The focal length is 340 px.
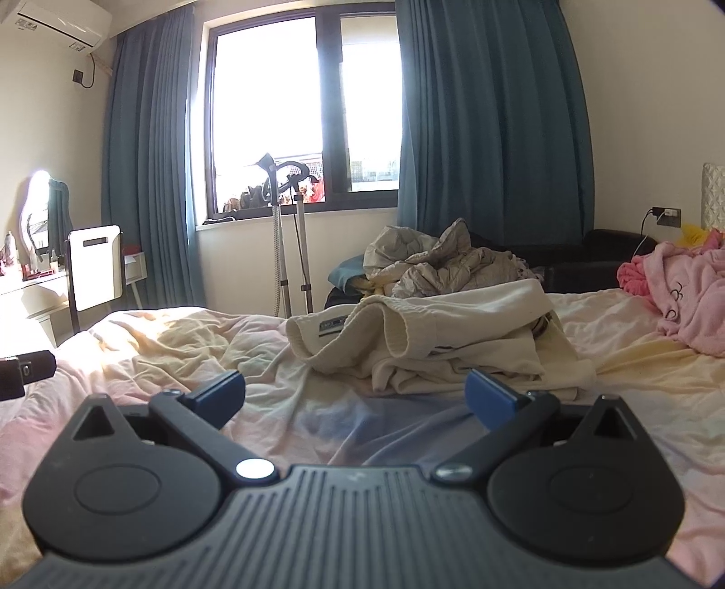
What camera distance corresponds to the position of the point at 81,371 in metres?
0.394

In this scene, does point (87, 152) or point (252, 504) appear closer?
point (252, 504)

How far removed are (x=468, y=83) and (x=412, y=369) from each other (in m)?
1.743

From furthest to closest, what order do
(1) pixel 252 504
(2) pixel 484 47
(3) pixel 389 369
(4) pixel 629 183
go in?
(2) pixel 484 47, (4) pixel 629 183, (3) pixel 389 369, (1) pixel 252 504

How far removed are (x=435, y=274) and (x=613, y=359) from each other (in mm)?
899

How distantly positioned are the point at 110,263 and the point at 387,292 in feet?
4.066

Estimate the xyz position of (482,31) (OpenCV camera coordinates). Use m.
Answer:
(0.731, -1.493, 1.401)

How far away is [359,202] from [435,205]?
1.392 ft

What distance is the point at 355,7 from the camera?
1.572m

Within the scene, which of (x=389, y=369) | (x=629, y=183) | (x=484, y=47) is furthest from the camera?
(x=484, y=47)

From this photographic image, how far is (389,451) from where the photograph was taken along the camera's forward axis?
29.9 centimetres

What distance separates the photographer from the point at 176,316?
61.3 cm

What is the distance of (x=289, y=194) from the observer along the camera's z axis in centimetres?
167.8

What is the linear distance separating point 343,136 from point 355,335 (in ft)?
5.404

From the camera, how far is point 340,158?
5.976 feet

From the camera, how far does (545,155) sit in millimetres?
1589

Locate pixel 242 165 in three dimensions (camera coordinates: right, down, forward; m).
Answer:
(-0.698, -0.789, 1.916)

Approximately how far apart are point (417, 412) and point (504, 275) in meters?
1.041

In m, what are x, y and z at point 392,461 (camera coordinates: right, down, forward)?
(0.035, 0.156, 0.283)

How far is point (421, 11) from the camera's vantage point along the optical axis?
1.378 m

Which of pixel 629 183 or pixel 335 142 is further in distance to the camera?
pixel 335 142

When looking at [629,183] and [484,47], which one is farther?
[484,47]

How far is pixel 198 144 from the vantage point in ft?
5.702
